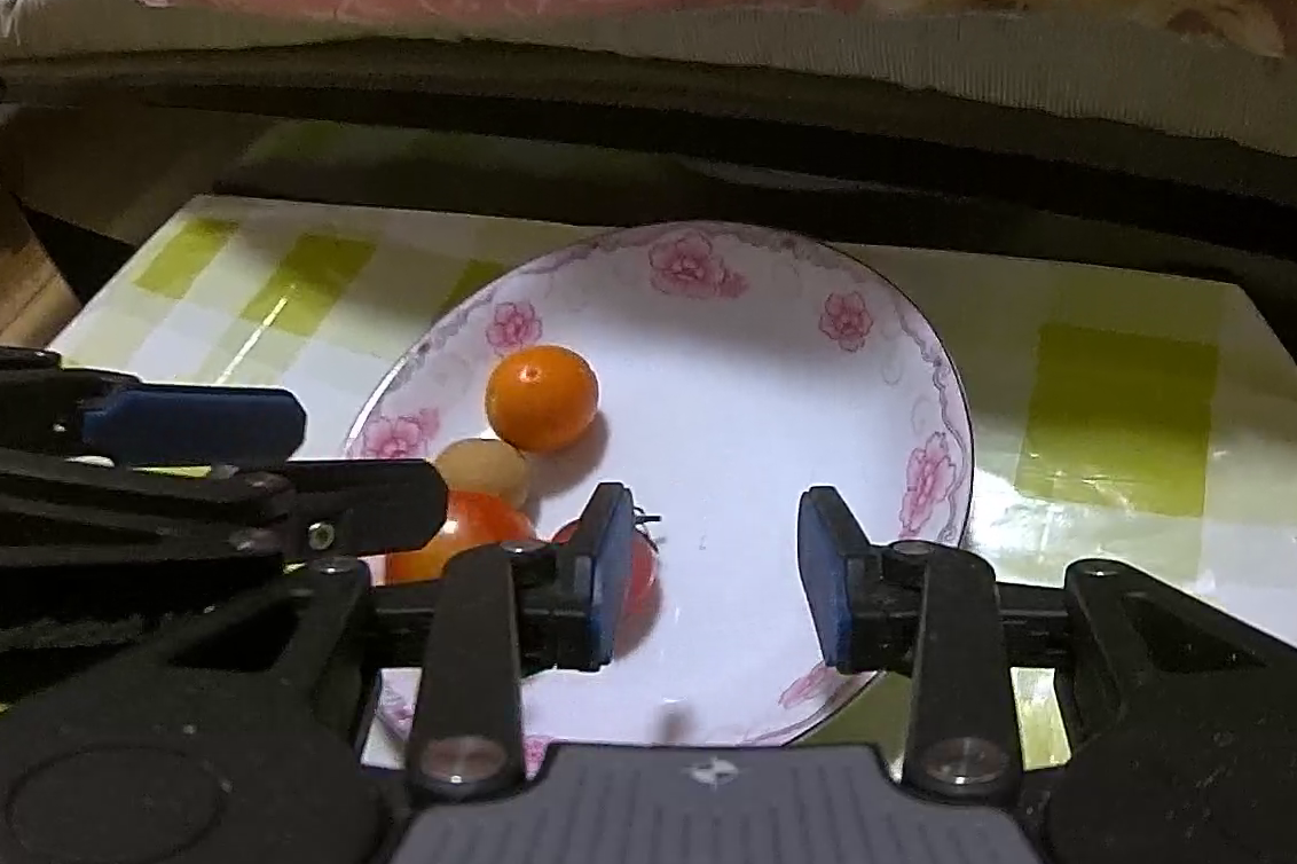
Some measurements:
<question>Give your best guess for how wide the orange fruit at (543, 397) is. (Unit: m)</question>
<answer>0.034 m</answer>
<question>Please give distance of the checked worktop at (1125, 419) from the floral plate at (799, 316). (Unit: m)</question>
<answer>0.107 m</answer>
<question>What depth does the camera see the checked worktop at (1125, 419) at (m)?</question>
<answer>0.231 m</answer>
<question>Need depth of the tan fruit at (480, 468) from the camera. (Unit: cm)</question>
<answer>23.7 cm</answer>
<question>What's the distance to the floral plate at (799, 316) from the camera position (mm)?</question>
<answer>269 mm</answer>
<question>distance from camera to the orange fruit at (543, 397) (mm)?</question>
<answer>251 mm</answer>
